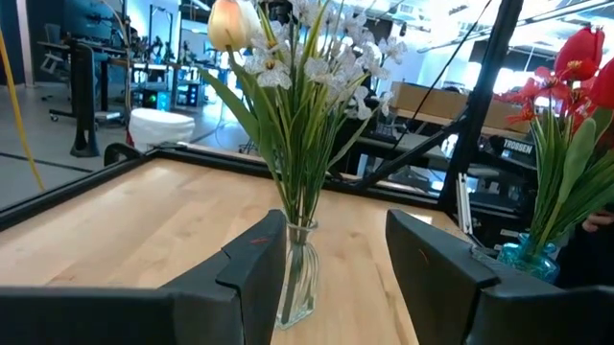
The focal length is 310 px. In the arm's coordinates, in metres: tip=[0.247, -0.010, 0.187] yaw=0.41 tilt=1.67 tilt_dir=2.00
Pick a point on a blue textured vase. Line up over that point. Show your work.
Blue textured vase: pixel (533, 263)
Going straight down, the gripper lands: below the image
Offset right in the image ≈ 0.243 m
Offset up in the image ≈ 0.190 m
Image right, in the arm's axes = (cos(yaw), sin(yaw)) = (cos(0.41), sin(0.41)) = (0.917, 0.399)
Image up, in the arm's axes = (-sin(yaw), cos(yaw)) = (-0.399, 0.917)
Move = offset right × image right + offset up × image up = 0.243 × (0.917, 0.399) + 0.190 × (-0.399, 0.917) = (0.147, 0.271) m
Goal = tip + move = (0.247, -0.010) + (0.147, 0.271) = (0.394, 0.261) m
Distance to move = √(0.147² + 0.271²) = 0.308 m
Lined up before moving (within 0.02 m)? 0.308 ≥ 0.02, so no
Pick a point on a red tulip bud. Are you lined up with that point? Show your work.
Red tulip bud: pixel (578, 57)
Going straight down, the gripper lands: below the image
Offset right in the image ≈ 0.209 m
Offset up in the image ≈ 0.188 m
Image right, in the arm's axes = (cos(yaw), sin(yaw)) = (cos(0.41), sin(0.41)) = (0.917, 0.399)
Image up, in the arm's axes = (-sin(yaw), cos(yaw)) = (-0.399, 0.917)
Move = offset right × image right + offset up × image up = 0.209 × (0.917, 0.399) + 0.188 × (-0.399, 0.917) = (0.117, 0.256) m
Goal = tip + move = (0.247, -0.010) + (0.117, 0.256) = (0.364, 0.246) m
Distance to move = √(0.117² + 0.256²) = 0.281 m
Lined up (within 0.02 m)? 0.281 ≥ 0.02, so no
